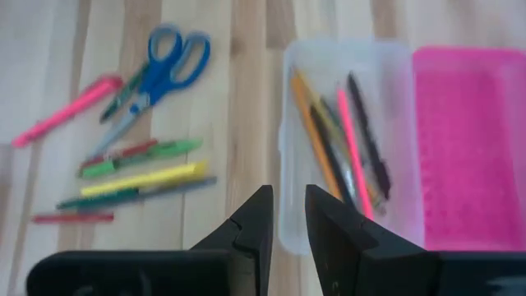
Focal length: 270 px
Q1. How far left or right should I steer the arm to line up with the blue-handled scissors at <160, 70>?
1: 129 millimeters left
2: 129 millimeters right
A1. 1

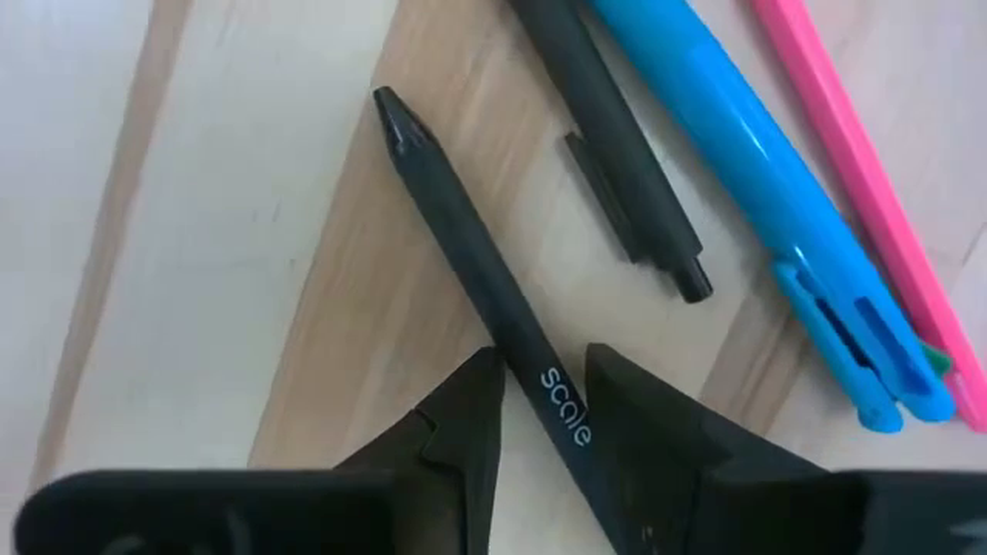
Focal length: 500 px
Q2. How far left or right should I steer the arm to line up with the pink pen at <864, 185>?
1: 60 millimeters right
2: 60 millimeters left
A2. 1

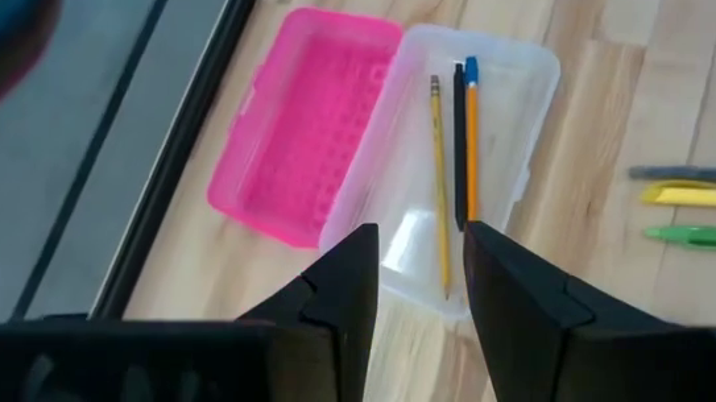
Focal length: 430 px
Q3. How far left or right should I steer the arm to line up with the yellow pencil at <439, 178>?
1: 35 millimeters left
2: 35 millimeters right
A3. 2

